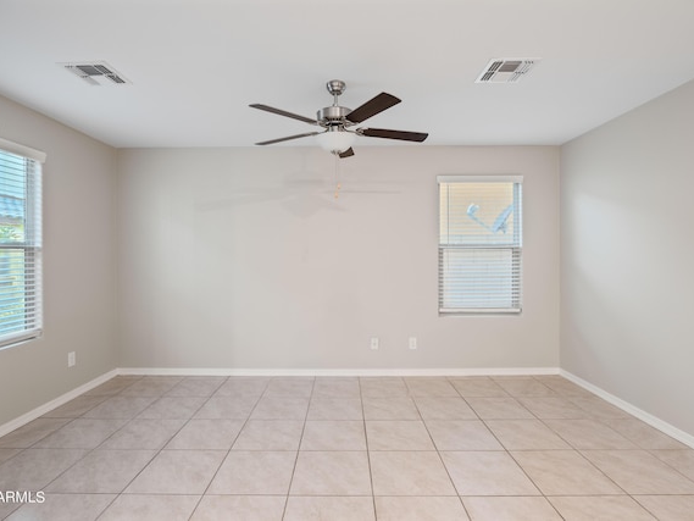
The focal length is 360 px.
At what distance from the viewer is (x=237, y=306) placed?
4.12m

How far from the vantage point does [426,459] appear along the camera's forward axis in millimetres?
2439

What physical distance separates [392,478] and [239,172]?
3.41 m

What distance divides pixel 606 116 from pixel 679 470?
284 cm

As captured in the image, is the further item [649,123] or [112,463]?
[649,123]

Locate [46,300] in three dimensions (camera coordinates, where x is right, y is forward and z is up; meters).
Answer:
(-2.69, 3.20, -0.36)

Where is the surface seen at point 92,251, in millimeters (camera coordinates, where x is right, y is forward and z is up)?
(-2712, 3787, 91)

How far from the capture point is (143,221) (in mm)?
4156

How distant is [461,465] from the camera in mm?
2372

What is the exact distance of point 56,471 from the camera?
90.8 inches

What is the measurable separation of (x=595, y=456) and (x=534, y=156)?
10.1 ft

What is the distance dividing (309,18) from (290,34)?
0.18m

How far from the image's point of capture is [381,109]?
2.13 meters

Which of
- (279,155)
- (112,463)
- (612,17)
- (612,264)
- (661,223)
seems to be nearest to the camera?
(612,17)

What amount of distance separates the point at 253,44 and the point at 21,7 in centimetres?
114

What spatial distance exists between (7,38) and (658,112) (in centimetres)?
451

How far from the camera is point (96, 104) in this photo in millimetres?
2942

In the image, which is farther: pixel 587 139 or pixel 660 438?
pixel 587 139

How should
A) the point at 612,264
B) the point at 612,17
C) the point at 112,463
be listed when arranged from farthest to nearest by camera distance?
the point at 612,264, the point at 112,463, the point at 612,17

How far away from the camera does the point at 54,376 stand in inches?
128

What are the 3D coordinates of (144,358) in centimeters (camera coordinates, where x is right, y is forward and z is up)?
(-237, 416, -114)

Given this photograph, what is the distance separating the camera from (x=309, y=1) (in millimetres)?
1767

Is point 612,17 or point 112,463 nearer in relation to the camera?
point 612,17
